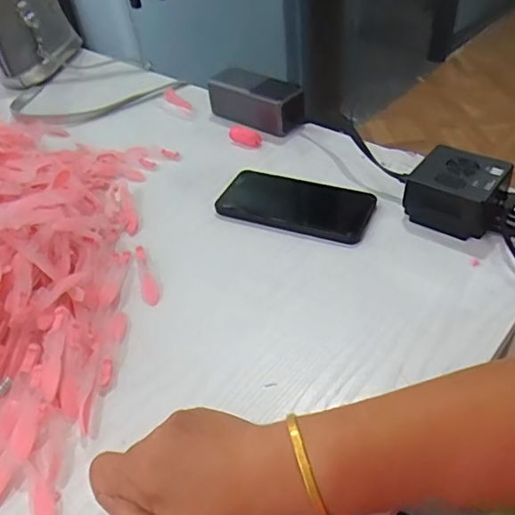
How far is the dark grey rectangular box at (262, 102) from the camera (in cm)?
69.8
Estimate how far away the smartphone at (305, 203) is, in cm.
55.4
